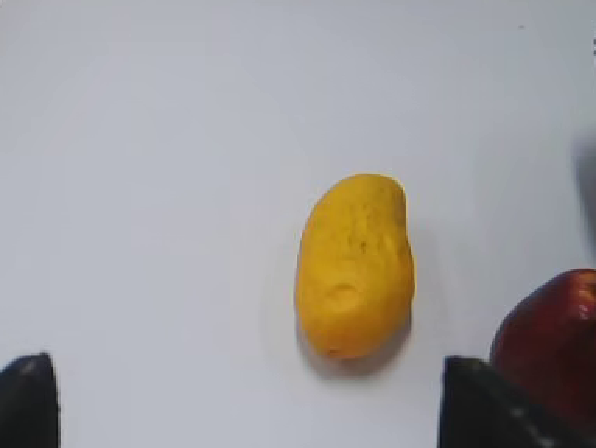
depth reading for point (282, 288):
44.4 centimetres.
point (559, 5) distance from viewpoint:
64.9 centimetres.
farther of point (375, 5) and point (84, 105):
Point (375, 5).
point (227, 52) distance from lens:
59.8 centimetres.
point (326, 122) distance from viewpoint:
54.3 centimetres.
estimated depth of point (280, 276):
45.1 centimetres.
